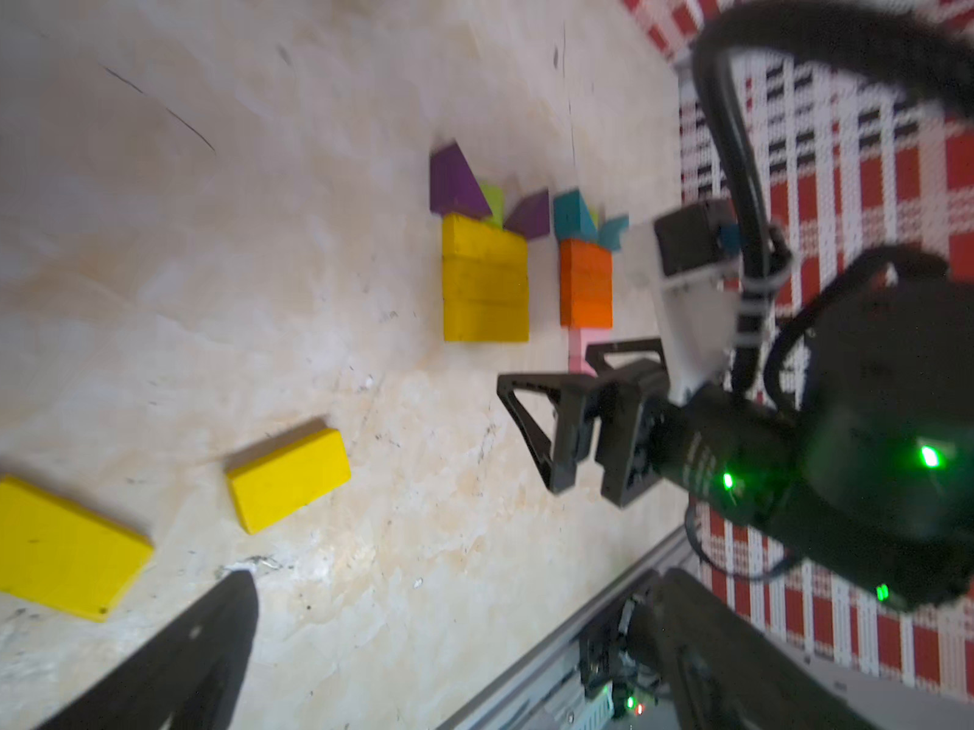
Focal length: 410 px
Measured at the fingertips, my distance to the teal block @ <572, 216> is 0.381 m.
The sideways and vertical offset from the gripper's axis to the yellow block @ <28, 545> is 0.160 m left and 0.039 m down.
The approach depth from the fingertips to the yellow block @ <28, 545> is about 0.046 m.
